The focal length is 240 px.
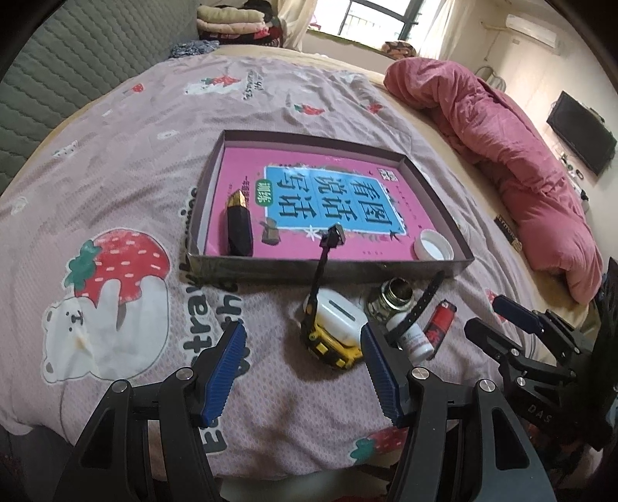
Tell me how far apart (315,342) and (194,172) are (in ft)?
0.811

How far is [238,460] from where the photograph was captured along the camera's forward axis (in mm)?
127

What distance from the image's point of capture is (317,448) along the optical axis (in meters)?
0.147

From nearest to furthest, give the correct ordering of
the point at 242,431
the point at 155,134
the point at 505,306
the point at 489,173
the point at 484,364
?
1. the point at 242,431
2. the point at 505,306
3. the point at 484,364
4. the point at 155,134
5. the point at 489,173

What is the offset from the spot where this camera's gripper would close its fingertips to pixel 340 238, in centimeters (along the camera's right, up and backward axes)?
(2.6, 5.4, -3.9)

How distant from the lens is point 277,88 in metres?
0.492

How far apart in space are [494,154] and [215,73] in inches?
33.43

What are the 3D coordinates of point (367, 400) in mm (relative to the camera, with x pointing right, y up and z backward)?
(51, -112, -169)

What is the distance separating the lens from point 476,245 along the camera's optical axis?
1.075ft

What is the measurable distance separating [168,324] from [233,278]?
0.066 meters

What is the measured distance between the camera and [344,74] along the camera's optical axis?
0.739m

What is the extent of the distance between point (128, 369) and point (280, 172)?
27.9cm

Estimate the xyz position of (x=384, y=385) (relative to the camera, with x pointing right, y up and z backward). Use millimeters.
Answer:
(30, -45, -78)

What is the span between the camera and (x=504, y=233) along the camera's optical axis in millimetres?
410

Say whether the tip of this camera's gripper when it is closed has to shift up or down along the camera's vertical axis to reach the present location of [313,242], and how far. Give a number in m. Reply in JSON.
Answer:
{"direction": "up", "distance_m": 0.057}

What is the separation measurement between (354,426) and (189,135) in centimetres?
43.1

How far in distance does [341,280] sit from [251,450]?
0.546ft

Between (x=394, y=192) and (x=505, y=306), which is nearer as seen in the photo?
(x=505, y=306)

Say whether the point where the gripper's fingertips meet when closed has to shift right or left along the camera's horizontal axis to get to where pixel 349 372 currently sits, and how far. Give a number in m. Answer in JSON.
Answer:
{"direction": "right", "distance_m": 0.037}

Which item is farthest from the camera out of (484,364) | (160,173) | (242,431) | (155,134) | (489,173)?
(489,173)

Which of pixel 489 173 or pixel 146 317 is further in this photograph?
pixel 489 173

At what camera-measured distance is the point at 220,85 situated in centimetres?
46.0

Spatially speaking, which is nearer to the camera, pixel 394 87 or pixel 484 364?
pixel 484 364

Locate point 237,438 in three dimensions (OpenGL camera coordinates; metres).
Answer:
(-0.049, -0.126, -0.134)

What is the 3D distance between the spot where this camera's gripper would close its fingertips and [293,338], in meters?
0.061

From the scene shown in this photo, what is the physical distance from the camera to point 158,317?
15.9 cm

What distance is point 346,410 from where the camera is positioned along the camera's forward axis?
163 millimetres
